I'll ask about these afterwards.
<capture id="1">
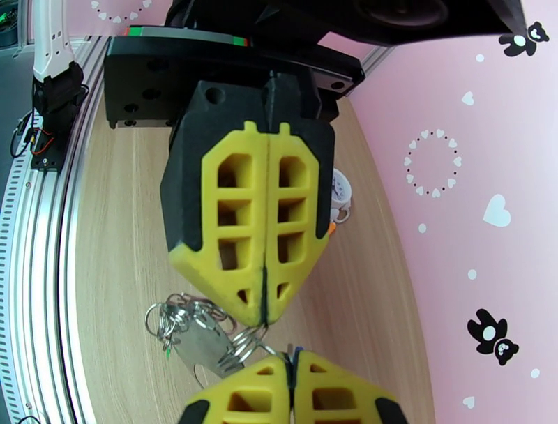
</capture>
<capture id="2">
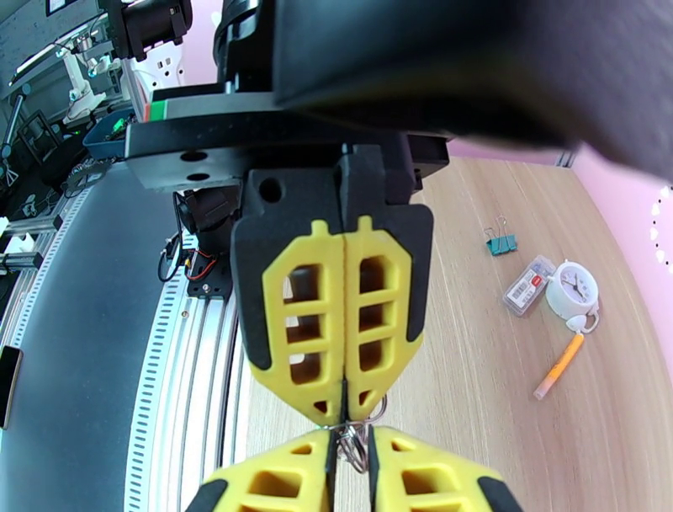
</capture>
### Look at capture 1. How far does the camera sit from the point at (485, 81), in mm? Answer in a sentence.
The distance between the lens and the point at (485, 81) is 495 mm.

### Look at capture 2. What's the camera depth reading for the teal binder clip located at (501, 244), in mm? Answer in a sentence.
The estimated depth of the teal binder clip located at (501, 244) from the camera is 553 mm.

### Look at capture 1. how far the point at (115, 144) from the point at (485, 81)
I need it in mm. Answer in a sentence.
The distance from the point at (115, 144) to the point at (485, 81) is 790 mm.

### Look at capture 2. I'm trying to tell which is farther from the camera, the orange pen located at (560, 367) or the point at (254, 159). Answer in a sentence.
Given the orange pen located at (560, 367) and the point at (254, 159), the farther one from the lens is the orange pen located at (560, 367).

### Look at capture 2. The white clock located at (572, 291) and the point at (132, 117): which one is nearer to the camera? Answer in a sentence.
Out of the white clock located at (572, 291) and the point at (132, 117), closest to the camera is the white clock located at (572, 291).

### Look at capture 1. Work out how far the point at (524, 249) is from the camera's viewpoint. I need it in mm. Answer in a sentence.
The camera is separated from the point at (524, 249) by 432 mm.

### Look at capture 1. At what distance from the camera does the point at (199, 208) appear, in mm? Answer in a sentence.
In camera coordinates, the point at (199, 208) has a depth of 76 mm.

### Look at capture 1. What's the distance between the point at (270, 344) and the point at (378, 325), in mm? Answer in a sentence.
Going straight from the point at (270, 344) to the point at (378, 325) covers 251 mm.

